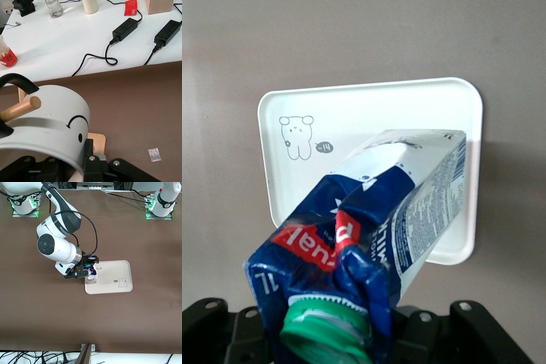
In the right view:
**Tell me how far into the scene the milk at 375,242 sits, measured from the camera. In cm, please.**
10.0 centimeters

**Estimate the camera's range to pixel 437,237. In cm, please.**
16.5 centimeters

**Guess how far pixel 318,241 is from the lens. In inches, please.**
3.9 inches

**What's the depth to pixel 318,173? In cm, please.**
42.1 centimeters

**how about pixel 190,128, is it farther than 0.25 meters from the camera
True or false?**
true

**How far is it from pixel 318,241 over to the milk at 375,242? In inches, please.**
0.8 inches

